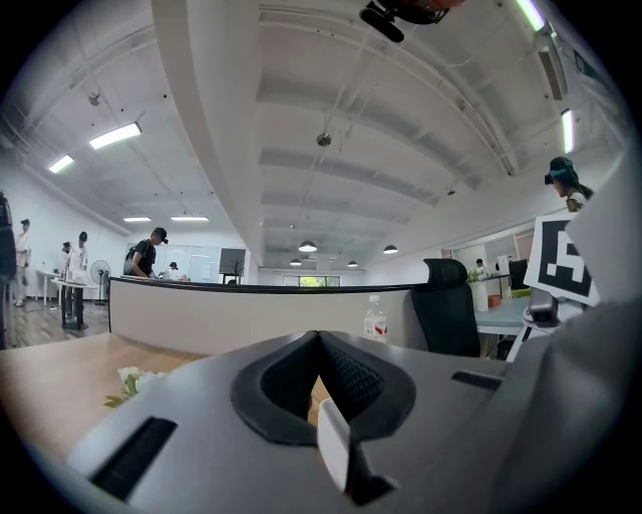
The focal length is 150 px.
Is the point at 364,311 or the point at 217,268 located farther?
the point at 217,268

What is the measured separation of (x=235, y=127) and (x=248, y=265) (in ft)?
13.356

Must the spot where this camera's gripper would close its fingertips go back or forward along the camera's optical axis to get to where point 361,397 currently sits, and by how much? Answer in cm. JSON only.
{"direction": "back", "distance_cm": 5.2}

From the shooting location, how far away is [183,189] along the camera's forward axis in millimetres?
3060

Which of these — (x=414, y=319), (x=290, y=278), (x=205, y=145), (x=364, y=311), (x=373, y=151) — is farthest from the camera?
(x=290, y=278)

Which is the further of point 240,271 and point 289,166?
point 240,271

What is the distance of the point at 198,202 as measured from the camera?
3725 mm

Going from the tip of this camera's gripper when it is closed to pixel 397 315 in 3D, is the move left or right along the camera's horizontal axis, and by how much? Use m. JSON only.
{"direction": "right", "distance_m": 0.387}

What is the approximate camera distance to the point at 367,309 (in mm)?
614

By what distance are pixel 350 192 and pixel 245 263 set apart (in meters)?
3.874

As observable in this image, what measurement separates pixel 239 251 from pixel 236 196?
10.073 ft

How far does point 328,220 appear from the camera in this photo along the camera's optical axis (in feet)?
16.688

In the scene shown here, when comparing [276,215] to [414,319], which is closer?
[414,319]

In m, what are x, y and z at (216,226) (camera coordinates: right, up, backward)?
(-3.380, 1.086, -4.531)

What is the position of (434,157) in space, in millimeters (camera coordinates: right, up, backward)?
(2529, 2164, -2378)

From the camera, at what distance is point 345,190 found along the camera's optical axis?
3.881 m

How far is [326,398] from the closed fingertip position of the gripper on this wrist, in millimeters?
302

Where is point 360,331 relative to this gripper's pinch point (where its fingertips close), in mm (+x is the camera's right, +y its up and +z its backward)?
(179, -256, -477)

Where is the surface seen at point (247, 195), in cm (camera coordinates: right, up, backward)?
(-129.1, 118.6, -257.9)

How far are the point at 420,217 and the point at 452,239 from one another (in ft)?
4.516

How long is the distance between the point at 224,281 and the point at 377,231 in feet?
19.198

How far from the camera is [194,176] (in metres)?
2.758

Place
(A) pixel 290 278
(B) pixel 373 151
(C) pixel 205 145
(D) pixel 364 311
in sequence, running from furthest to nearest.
(A) pixel 290 278 → (B) pixel 373 151 → (C) pixel 205 145 → (D) pixel 364 311

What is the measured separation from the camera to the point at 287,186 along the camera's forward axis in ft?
12.174

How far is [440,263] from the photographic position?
27.34 inches

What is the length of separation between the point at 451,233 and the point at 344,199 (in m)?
3.534

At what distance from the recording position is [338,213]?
4.653 metres
